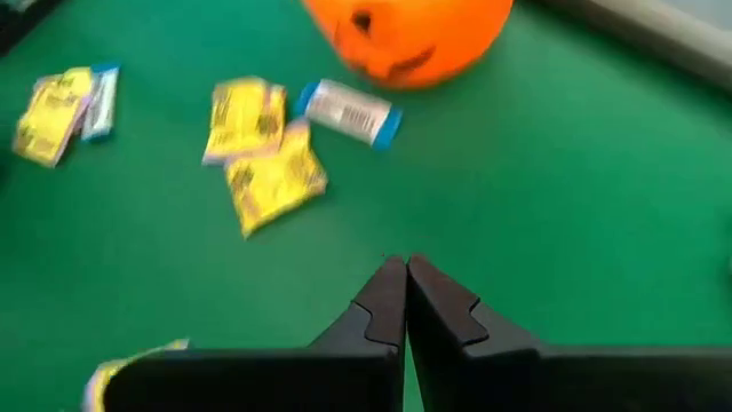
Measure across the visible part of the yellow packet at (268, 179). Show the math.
Actual span ≈ 8.2 cm
Edges: (233, 200), (314, 154)
Span in pixels = √((314 - 233)² + (200 - 154)²) = 93 px
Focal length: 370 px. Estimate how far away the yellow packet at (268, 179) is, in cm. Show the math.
Depth = focal length × actual span / span in pixels = 370 × 8.2 / 93 = 32.6 cm
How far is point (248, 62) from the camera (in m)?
0.37
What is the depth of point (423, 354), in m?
0.08
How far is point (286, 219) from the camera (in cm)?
30.7
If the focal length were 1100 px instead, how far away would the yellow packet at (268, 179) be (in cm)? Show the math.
Depth = focal length × actual span / span in pixels = 1100 × 8.2 / 93 = 97.0 cm
